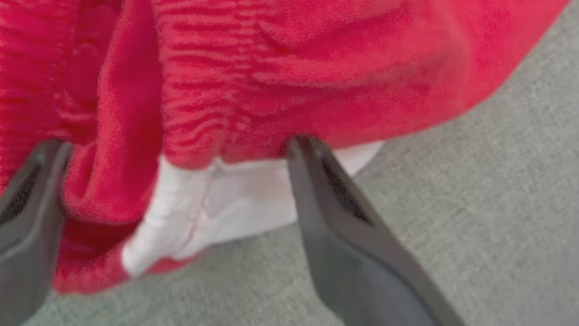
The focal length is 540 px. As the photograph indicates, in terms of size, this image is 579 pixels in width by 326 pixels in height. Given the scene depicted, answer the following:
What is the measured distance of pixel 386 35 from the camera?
0.342 feet

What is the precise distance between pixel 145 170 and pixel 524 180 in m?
0.113

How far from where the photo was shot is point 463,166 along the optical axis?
0.504 ft

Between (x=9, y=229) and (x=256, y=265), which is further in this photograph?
(x=256, y=265)

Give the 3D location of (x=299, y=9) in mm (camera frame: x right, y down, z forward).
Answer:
(2, -26, 92)

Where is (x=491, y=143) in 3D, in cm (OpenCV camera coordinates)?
(5.2, -0.6, 15.9)

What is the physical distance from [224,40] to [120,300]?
55 millimetres

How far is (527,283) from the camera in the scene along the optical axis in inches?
6.43

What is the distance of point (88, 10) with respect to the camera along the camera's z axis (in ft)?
0.310

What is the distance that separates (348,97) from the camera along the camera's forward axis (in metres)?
0.108

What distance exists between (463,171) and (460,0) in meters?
0.044

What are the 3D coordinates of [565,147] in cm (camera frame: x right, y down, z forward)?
(7.7, -0.6, 17.5)

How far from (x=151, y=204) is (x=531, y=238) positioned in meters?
0.113

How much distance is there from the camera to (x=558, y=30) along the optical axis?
6.99 inches

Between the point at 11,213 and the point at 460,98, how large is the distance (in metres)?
0.100

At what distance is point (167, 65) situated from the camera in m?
0.086

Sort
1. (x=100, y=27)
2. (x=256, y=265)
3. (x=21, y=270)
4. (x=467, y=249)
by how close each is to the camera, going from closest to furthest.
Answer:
1. (x=21, y=270)
2. (x=100, y=27)
3. (x=256, y=265)
4. (x=467, y=249)

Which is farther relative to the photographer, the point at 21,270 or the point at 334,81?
the point at 334,81

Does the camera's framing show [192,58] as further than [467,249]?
No

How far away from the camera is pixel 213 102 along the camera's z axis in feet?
0.289

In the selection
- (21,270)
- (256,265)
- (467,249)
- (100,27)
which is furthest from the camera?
(467,249)

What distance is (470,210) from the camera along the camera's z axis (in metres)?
0.154

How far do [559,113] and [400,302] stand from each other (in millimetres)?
122
